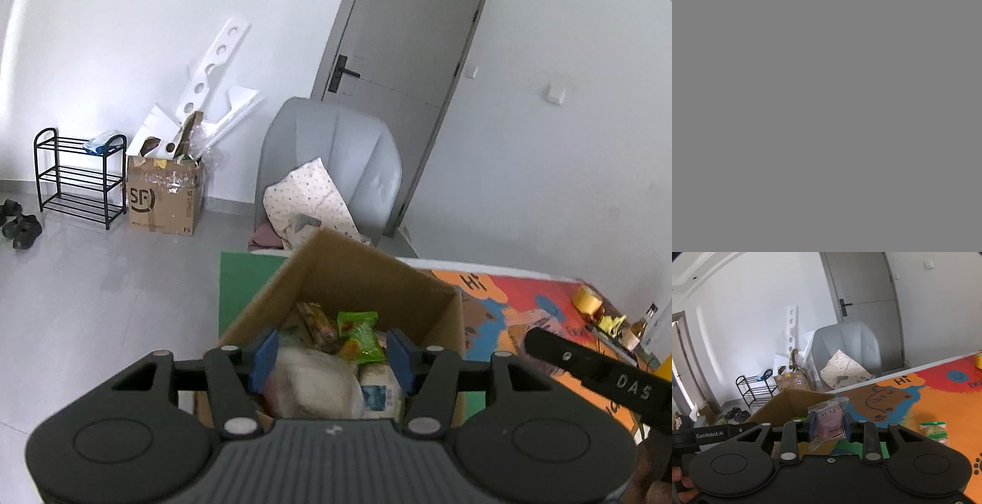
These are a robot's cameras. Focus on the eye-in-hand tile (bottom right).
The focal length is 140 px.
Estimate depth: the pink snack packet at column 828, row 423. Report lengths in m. 0.125 metres, roughly.
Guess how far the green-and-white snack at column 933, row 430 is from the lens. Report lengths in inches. Approximately 8.5 inches.
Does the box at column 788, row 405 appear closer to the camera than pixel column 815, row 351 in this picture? Yep
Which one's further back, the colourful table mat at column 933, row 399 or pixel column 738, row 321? It's pixel column 738, row 321.
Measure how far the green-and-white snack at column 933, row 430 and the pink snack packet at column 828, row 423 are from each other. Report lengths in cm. About 22.7 centimetres apart.
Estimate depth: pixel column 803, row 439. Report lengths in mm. Roughly 94 millimetres.
